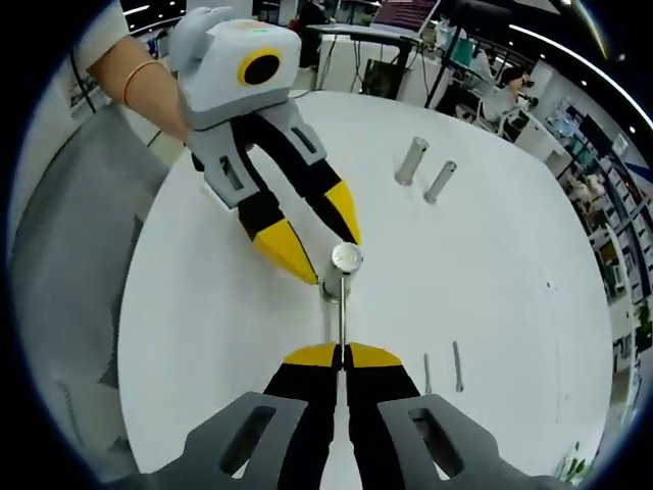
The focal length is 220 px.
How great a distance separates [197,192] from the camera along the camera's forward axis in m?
0.212

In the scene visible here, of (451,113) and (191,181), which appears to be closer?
(191,181)

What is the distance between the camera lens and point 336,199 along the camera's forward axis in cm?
14.5

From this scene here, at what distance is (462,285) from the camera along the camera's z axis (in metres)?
0.202

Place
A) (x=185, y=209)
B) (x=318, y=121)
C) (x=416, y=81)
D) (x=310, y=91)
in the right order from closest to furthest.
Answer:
(x=185, y=209), (x=318, y=121), (x=310, y=91), (x=416, y=81)

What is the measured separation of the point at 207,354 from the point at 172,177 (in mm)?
235

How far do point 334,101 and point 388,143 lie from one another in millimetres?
169

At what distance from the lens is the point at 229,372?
0.134 metres

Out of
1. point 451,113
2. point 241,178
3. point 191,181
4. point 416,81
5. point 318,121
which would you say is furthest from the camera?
point 451,113

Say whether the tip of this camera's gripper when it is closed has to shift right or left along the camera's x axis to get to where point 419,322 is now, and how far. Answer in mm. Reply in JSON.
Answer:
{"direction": "right", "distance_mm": 70}

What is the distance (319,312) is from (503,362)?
21.3 cm

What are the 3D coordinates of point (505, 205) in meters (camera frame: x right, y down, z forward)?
(0.297, -0.076, 0.293)

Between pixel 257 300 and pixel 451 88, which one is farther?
pixel 451 88

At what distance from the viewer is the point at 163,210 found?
193 millimetres

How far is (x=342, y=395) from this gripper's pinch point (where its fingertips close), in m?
0.054

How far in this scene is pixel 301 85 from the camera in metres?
2.074

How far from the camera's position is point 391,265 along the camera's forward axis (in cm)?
20.1

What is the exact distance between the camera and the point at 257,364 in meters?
0.142

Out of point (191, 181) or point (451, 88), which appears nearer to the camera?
point (191, 181)

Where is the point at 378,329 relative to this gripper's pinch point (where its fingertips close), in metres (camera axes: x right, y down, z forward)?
(0.030, 0.006, 0.045)

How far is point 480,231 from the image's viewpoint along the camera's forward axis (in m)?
0.247

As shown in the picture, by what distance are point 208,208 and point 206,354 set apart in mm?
150

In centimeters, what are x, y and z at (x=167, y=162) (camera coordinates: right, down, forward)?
(-25.9, -13.1, 23.3)

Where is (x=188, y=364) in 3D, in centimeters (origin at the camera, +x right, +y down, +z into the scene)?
(-12.5, 9.7, 12.8)

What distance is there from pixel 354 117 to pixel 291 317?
34.4cm

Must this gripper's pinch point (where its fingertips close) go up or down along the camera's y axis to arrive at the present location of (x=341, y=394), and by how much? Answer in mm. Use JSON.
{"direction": "down", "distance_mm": 51}

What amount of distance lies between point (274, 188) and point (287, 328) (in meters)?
0.150
